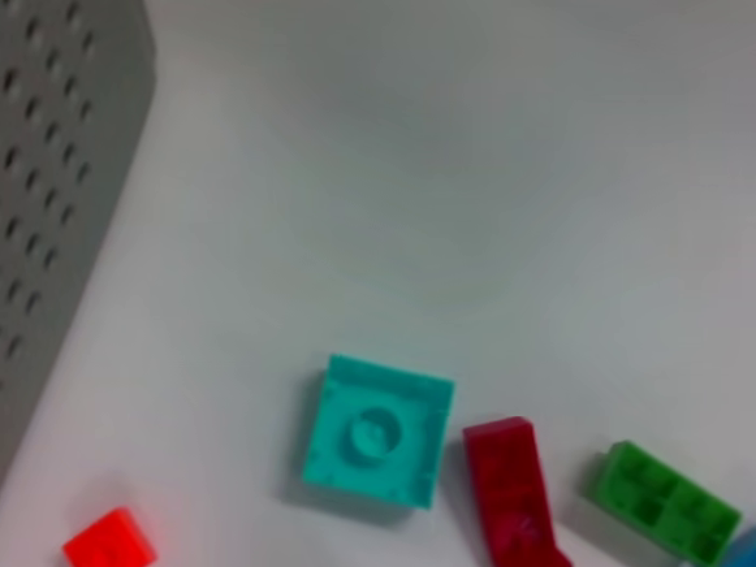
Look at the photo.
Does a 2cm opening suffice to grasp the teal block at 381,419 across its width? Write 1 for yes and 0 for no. 0
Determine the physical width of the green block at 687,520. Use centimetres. Roughly 1.7cm
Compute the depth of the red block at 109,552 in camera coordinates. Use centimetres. Roughly 18.7cm
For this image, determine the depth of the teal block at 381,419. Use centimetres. Roughly 19.4cm
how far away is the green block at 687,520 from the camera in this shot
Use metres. Roughly 0.190m
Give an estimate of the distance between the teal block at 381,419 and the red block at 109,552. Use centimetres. Roughly 7.1cm
